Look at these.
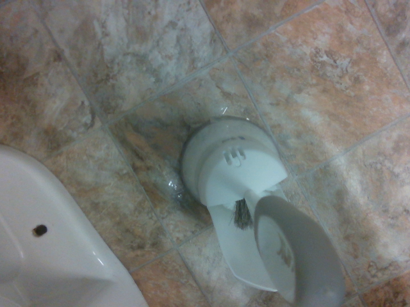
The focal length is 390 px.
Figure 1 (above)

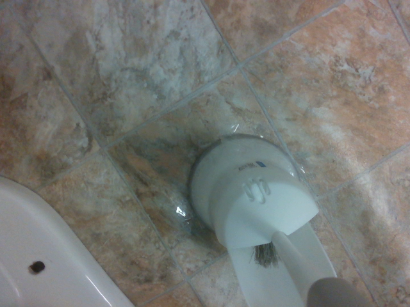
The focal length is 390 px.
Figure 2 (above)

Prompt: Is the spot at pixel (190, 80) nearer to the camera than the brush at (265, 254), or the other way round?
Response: the brush at (265, 254)

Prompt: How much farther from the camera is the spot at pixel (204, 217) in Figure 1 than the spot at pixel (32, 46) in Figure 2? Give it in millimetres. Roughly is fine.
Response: 96 mm

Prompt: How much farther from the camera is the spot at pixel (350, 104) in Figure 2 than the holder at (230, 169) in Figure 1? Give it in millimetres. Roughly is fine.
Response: 109 mm

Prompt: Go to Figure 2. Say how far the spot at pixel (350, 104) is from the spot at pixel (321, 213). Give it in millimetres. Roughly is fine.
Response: about 143 mm

